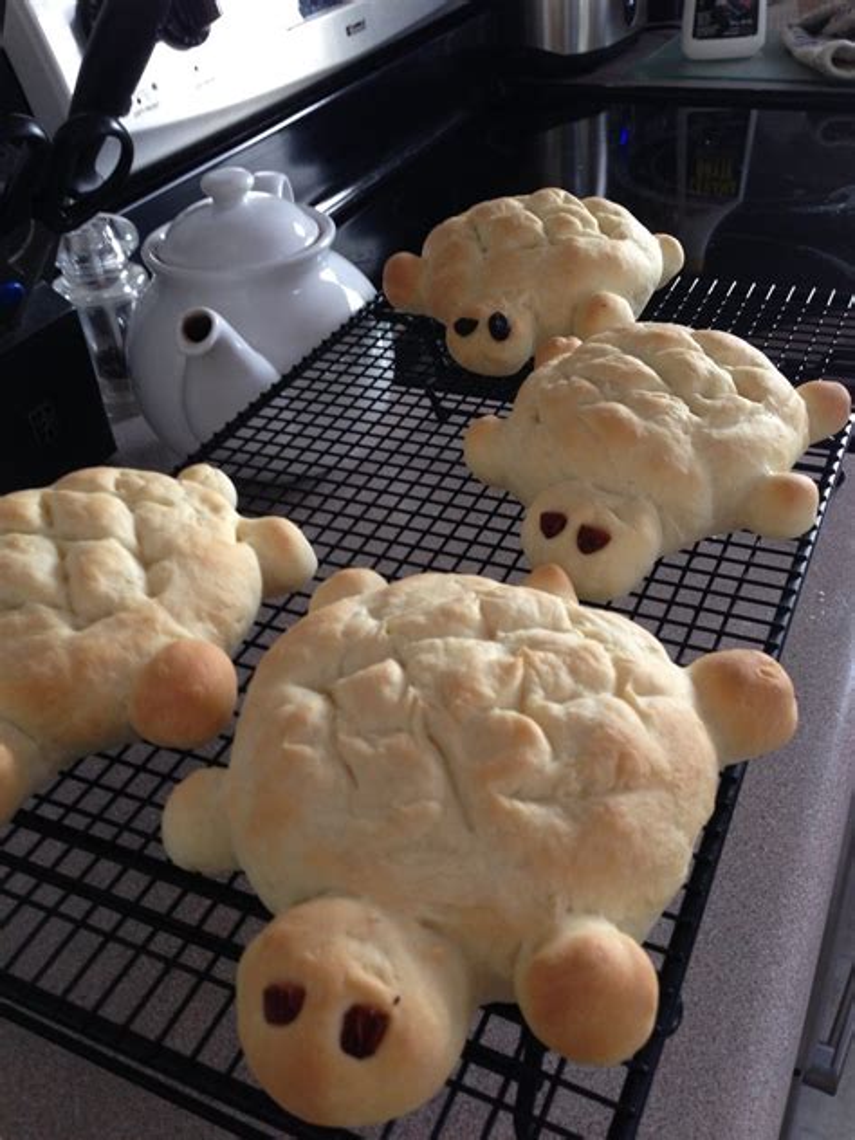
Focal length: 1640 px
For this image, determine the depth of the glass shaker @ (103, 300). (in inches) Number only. 37.8
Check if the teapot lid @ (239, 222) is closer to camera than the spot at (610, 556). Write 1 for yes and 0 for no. 0
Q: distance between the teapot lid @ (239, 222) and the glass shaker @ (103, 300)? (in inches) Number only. 4.9
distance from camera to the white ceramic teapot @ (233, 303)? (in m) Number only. 0.877
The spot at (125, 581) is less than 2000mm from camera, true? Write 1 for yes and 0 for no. 1
